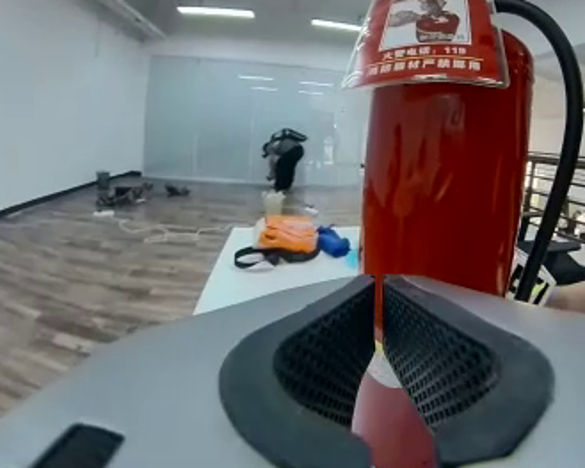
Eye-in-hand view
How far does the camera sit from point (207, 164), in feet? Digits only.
18
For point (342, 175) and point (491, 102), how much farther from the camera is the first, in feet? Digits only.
18
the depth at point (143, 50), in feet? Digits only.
15
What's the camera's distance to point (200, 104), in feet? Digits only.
16
